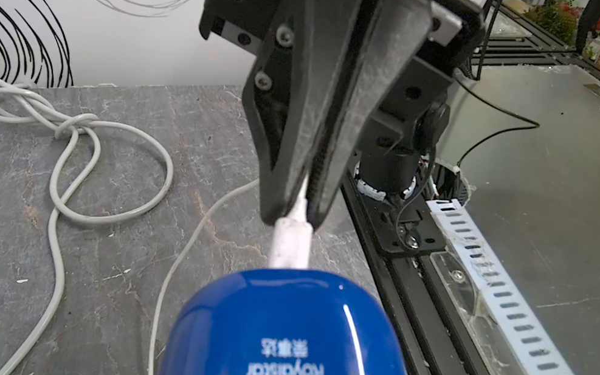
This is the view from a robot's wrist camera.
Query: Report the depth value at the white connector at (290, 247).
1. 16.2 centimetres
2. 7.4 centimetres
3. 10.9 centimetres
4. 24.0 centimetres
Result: 3
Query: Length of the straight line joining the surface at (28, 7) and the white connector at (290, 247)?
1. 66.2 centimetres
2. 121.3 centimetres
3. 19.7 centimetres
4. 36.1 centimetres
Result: 1
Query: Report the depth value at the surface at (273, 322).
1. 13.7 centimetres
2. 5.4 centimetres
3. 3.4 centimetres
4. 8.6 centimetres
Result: 4
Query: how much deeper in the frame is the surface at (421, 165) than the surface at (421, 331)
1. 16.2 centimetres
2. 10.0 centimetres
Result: 1
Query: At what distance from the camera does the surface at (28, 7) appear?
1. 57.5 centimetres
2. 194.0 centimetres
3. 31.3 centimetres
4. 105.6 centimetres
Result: 1
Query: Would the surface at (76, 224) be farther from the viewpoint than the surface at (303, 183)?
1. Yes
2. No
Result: 1
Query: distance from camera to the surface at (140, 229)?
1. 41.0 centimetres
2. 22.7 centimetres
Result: 1
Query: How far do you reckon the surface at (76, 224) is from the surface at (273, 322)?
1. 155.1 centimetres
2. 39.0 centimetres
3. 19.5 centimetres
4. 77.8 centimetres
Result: 2
